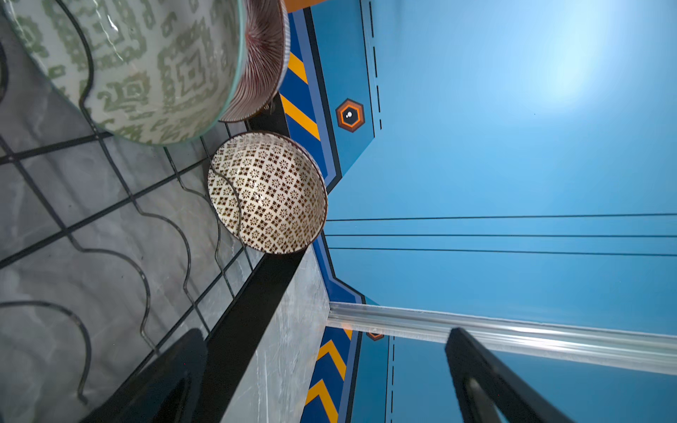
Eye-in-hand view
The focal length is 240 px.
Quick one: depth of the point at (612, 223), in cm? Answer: That's 36 centimetres.
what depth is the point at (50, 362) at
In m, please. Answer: Maybe 0.13 metres.
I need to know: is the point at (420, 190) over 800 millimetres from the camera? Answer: no
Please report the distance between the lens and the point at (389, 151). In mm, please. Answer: I'd estimate 385 millimetres.
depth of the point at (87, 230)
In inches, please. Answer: The depth is 6 inches.
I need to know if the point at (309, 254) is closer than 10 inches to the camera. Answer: no
